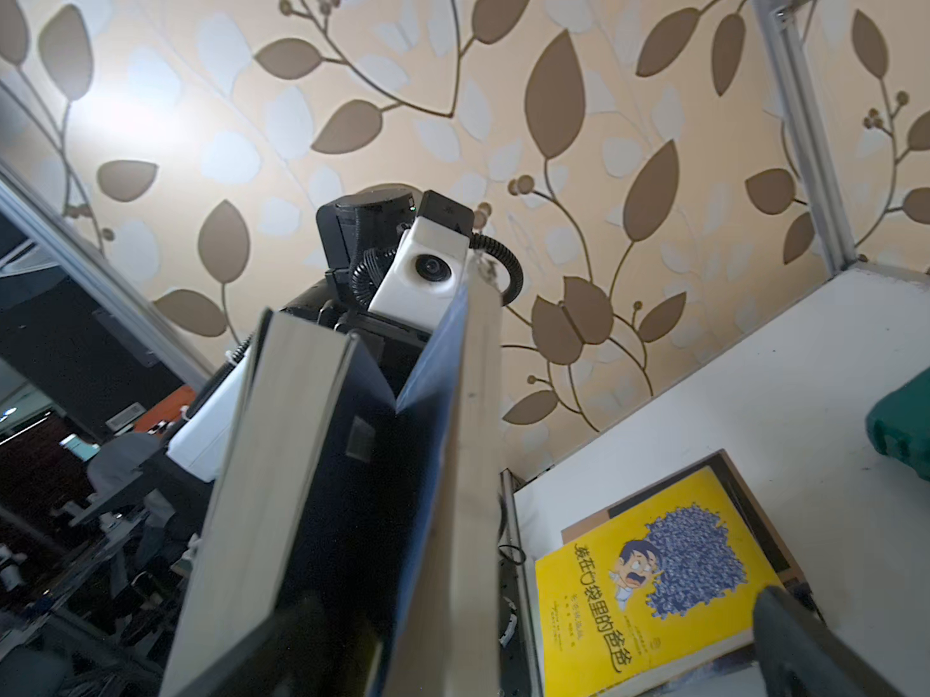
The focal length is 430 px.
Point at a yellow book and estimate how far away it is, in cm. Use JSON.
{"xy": [652, 588], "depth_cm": 38.6}
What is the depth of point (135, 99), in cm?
57.8
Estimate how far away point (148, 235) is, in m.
0.640
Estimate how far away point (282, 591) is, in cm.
8.3
